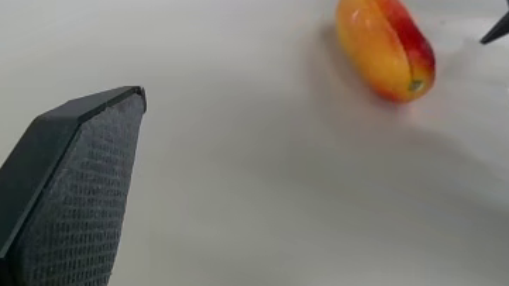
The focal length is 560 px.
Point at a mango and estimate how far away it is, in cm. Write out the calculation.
Pixel: (388, 41)
Edge pixels: (352, 64), (415, 21)
Size in pixels = √((415 - 352)² + (64 - 21)²) = 76 px
True size ≈ 4.3 cm
Depth = focal length × true size / size in pixels = 560 × 4.3 / 76 = 31.7 cm
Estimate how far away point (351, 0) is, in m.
0.35
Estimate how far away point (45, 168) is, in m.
0.07
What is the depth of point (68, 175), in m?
0.07
